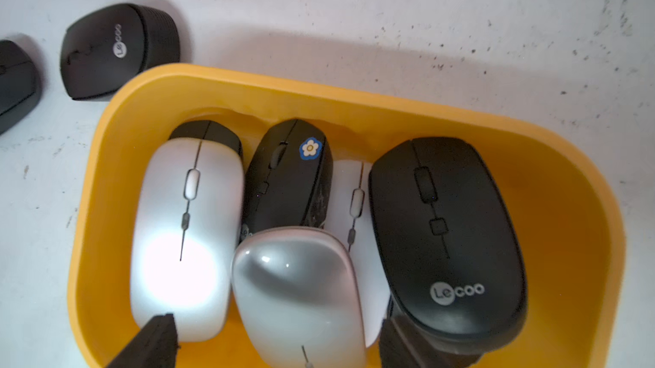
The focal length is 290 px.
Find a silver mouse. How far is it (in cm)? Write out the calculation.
Pixel: (295, 295)
Edges: (240, 314), (358, 293)
Span in pixels = √((358 − 240)² + (314 − 293)²) = 120 px
Actual span ≈ 5.9 cm
Distance from the camera = focal length × actual span / span in pixels = 290 × 5.9 / 120 = 14.3 cm
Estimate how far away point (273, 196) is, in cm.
15.7
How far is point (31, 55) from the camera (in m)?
0.239
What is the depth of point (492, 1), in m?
0.183
